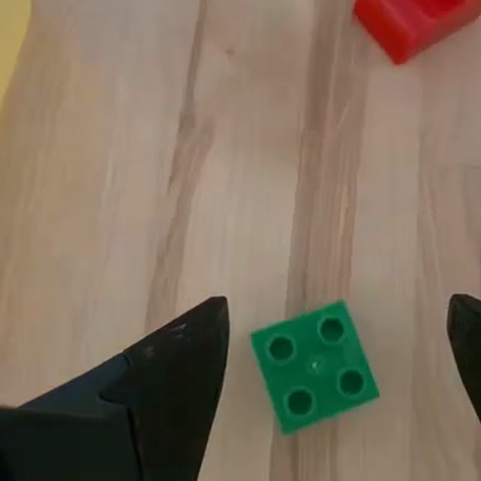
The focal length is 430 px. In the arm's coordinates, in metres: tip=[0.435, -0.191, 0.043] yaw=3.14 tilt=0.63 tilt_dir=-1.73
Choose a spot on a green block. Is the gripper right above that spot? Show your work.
Green block: at (314, 366)
Spot straight below the gripper: (325, 326)
Offset right in the picture ≈ -0.003 m
Offset up in the picture ≈ -0.012 m
Picture right, in the arm's axes = (cos(yaw), sin(yaw)) = (cos(3.14), sin(3.14)) = (-1.000, 0.002)
Picture up, in the arm's axes = (-sin(yaw), cos(yaw)) = (-0.002, -1.000)
Move = offset right × picture right + offset up × picture up = -0.003 × (-1.000, 0.002) + (-0.012) × (-0.002, -1.000) = (0.003, 0.012) m
Goal = tip + move = (0.435, -0.191) + (0.003, 0.012) = (0.438, -0.179) m
Length of the move = √(0.003² + 0.012²) = 0.012 m
Lined up (within 0.02 m)? 0.012 < 0.02, so yes
